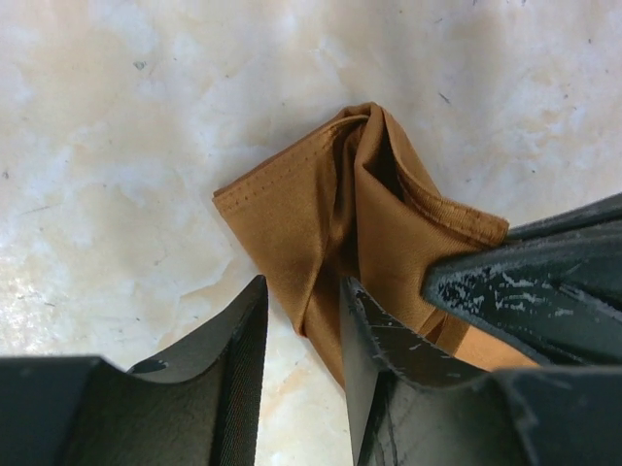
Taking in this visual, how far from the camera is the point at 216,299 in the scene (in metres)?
0.177

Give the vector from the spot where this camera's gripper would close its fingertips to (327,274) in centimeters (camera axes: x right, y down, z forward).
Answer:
(0.9, -0.2, 2.6)

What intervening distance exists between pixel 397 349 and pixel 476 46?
16.2 centimetres

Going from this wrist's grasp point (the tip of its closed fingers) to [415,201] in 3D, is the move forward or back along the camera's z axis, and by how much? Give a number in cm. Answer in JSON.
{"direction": "back", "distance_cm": 2.1}

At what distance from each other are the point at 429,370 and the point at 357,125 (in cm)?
11.7

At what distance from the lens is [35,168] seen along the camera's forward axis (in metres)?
0.153

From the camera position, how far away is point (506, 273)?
11.2 cm

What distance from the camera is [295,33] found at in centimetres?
17.0

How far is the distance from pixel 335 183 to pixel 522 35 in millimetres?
118

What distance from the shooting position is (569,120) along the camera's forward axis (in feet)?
0.683

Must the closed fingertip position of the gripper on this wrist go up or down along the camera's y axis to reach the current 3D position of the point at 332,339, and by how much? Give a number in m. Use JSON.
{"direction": "down", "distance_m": 0.027}

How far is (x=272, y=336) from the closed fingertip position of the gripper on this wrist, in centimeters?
4.8

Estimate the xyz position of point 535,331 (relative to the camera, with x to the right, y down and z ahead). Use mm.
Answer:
(62, 27, 115)

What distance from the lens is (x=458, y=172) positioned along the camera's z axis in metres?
0.197

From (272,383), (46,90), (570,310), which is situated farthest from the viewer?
(272,383)

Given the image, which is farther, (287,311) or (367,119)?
(287,311)

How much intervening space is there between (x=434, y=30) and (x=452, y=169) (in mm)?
62

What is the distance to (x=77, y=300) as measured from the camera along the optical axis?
16.4cm

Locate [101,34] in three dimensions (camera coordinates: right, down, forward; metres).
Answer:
(-0.078, -0.074, 0.153)

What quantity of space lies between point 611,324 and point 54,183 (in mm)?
183

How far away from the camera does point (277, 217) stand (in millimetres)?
168

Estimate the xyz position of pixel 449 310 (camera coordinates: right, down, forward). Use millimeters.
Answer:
(41, 23, 126)

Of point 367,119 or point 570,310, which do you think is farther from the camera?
point 367,119

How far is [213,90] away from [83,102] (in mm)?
48

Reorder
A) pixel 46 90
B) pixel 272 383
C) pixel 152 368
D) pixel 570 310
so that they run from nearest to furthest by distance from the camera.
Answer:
pixel 152 368, pixel 570 310, pixel 46 90, pixel 272 383

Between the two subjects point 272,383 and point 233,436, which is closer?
point 233,436

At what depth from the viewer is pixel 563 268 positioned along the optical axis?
0.344 feet
